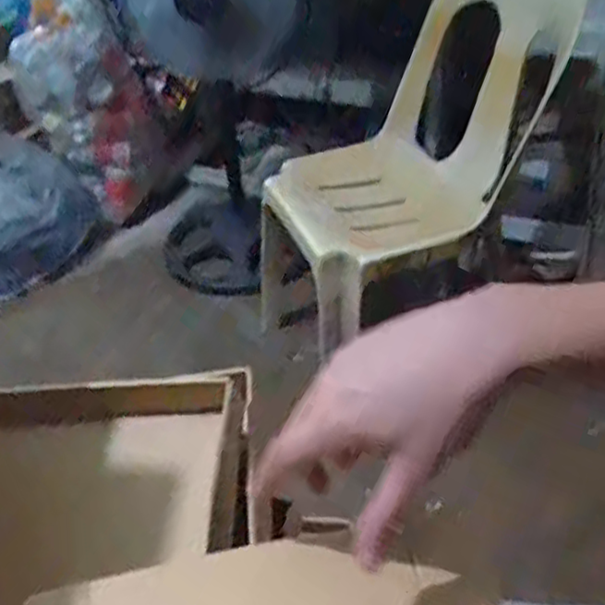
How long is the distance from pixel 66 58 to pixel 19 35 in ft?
0.36

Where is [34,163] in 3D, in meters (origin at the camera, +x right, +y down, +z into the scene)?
(-0.618, -0.322, 1.592)

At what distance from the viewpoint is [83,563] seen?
0.64 meters

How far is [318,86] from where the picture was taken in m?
1.77

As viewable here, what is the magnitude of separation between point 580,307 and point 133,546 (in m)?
0.45

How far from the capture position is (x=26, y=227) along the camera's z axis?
5.176 ft

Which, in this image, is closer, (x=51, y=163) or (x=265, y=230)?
(x=265, y=230)

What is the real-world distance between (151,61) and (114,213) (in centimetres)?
39.6

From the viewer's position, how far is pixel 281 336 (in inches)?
59.76

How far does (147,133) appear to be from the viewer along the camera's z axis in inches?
68.76

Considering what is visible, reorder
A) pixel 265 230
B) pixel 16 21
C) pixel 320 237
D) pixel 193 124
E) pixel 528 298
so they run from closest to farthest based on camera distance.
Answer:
1. pixel 528 298
2. pixel 320 237
3. pixel 265 230
4. pixel 16 21
5. pixel 193 124

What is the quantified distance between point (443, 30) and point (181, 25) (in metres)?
0.73

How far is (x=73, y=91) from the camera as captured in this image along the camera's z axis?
164.6 centimetres

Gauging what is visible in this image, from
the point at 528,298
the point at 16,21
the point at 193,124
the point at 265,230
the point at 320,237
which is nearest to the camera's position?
the point at 528,298

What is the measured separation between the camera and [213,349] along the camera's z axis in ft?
5.28

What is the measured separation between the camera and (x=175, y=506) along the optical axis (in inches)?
24.81

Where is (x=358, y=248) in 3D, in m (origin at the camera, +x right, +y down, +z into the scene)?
(0.091, -0.087, 1.102)

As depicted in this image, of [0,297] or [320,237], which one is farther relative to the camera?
[0,297]

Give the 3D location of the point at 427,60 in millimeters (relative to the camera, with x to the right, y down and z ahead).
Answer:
(219, -425, 1187)

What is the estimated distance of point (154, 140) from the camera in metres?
1.76

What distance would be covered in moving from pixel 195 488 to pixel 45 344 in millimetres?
1177

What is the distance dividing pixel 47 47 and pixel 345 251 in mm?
985

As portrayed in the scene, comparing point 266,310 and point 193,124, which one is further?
point 193,124
